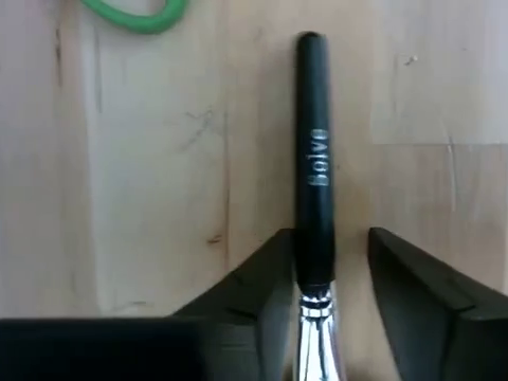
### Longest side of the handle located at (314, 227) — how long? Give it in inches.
about 2.9 inches

